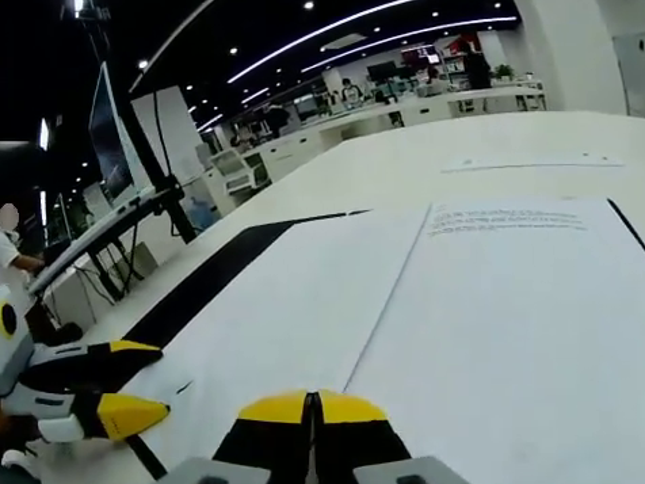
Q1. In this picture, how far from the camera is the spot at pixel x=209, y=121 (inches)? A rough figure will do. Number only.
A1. 211

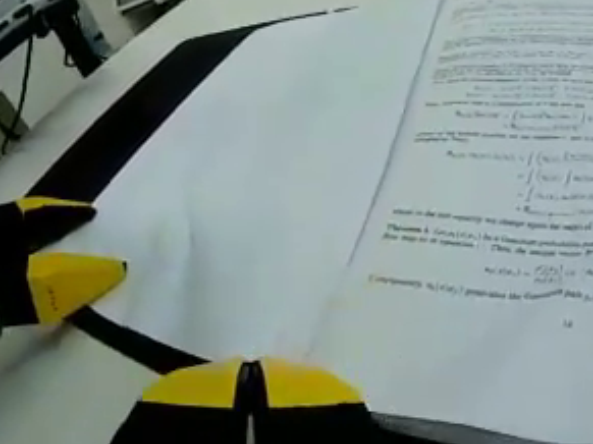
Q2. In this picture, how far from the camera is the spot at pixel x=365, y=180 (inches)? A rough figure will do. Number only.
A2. 7

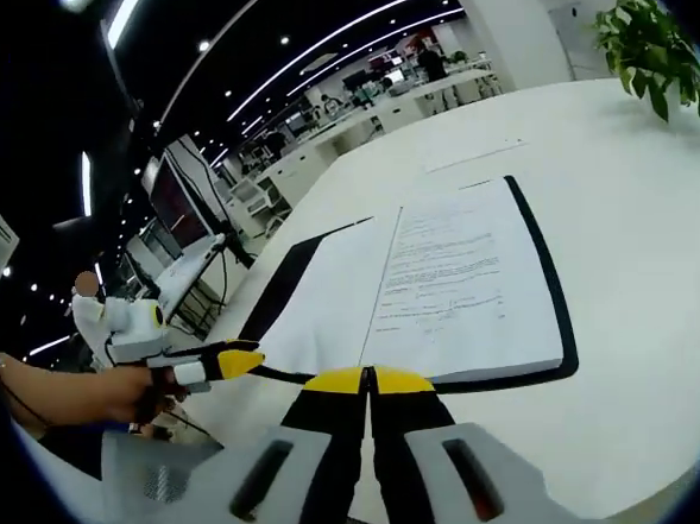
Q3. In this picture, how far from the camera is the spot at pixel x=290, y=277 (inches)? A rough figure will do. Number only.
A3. 19

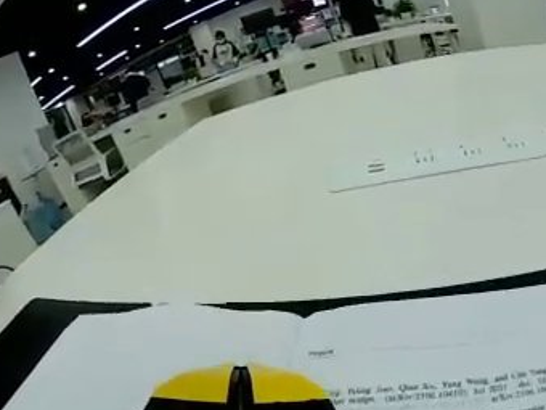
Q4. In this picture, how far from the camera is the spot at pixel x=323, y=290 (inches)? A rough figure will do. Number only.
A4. 7

